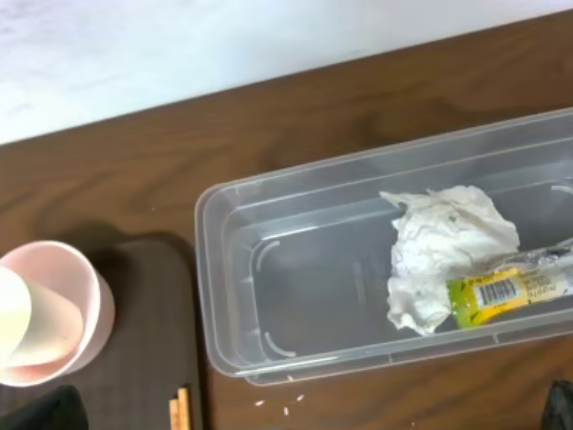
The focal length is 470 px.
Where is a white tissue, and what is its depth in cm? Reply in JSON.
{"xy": [445, 250], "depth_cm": 36.5}
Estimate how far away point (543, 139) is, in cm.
33.5
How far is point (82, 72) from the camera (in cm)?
41.9
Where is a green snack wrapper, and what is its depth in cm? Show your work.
Position in the image: (537, 275)
Edge pixels: (529, 252), (542, 302)
Size in the image = sqrt((542 - 529)**2 + (302 - 252)**2) = 52 px
Actual size ~ 3.8 cm
Depth = focal length * actual size / size in the image = 470 * 3.8 / 52 = 34.3 cm
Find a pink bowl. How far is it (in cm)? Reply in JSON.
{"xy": [73, 292], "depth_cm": 40.0}
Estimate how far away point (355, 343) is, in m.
0.378
